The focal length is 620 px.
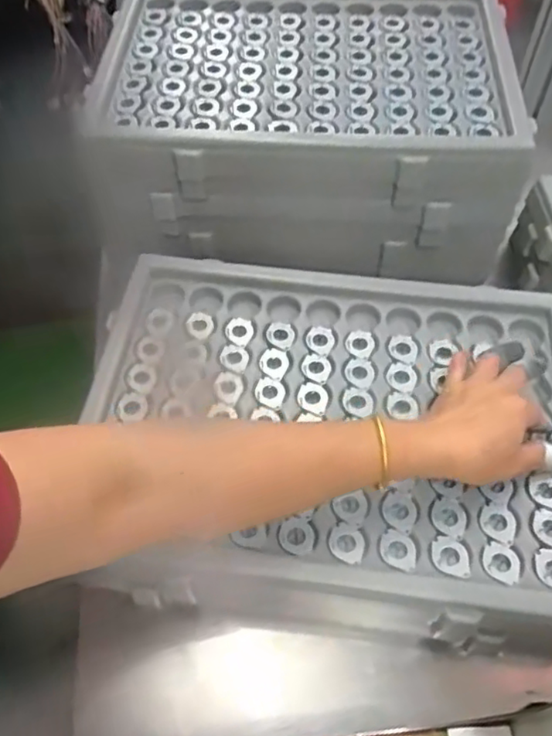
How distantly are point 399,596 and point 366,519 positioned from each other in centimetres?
6.0

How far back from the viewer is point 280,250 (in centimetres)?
64.6

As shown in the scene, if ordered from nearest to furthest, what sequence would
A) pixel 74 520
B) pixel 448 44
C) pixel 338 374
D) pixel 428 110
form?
pixel 74 520 → pixel 338 374 → pixel 428 110 → pixel 448 44

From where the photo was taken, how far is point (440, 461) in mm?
400

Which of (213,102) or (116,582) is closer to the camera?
(116,582)

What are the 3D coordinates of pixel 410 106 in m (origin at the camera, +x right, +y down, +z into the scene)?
(0.125, -0.242, 0.582)

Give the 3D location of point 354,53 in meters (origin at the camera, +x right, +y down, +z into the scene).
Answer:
(0.079, -0.318, 0.638)

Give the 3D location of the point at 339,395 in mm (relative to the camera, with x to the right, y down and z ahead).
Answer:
(53, 23, 511)

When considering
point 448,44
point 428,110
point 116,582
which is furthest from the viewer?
point 448,44

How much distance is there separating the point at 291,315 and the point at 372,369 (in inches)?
3.58

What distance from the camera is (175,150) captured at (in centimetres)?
53.8

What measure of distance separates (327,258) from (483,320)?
17.6 centimetres

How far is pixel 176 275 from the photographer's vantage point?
58.1 cm

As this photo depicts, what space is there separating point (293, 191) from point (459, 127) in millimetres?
158

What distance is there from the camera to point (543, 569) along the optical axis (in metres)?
0.424

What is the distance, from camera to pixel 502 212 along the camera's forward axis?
1.883ft

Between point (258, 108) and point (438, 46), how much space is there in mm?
212

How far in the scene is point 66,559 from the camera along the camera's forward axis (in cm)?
31.6

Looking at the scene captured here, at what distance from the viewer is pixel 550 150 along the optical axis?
2.828ft

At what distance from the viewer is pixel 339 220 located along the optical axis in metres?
0.601

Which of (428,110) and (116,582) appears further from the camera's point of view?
(428,110)

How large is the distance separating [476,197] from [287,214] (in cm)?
17.4

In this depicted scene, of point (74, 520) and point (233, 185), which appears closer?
point (74, 520)
